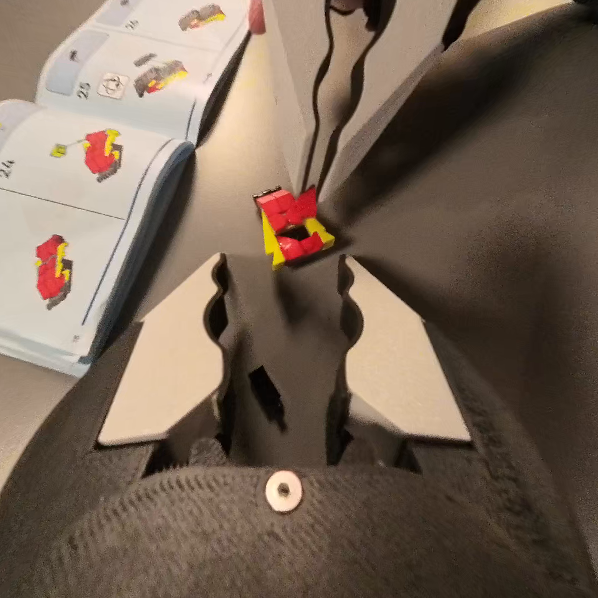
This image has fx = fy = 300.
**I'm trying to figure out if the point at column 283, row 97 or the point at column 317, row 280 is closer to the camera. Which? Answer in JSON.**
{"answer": "point at column 283, row 97"}

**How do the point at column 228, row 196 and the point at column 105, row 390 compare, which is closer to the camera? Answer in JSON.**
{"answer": "point at column 105, row 390"}

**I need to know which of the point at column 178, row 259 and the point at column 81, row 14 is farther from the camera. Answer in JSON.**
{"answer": "point at column 81, row 14"}

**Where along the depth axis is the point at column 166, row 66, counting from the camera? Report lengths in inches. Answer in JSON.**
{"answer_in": 6.9}

